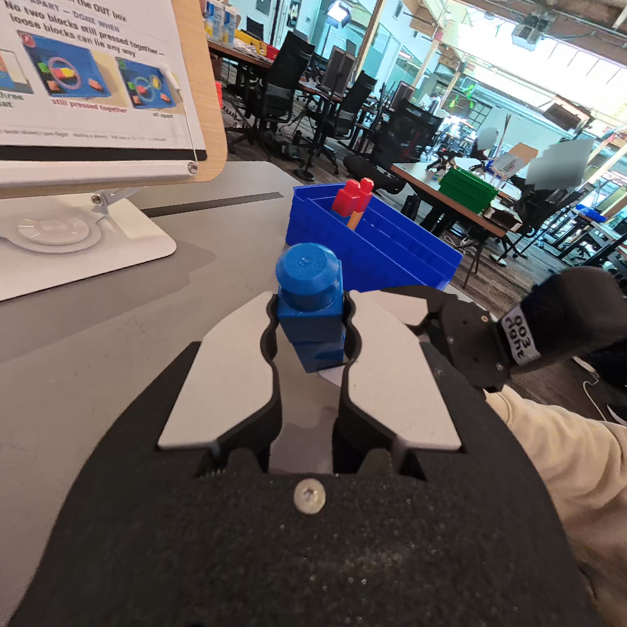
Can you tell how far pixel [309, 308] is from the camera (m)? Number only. 0.12
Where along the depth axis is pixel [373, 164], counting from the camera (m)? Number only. 2.62
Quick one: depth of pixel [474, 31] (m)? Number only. 4.84
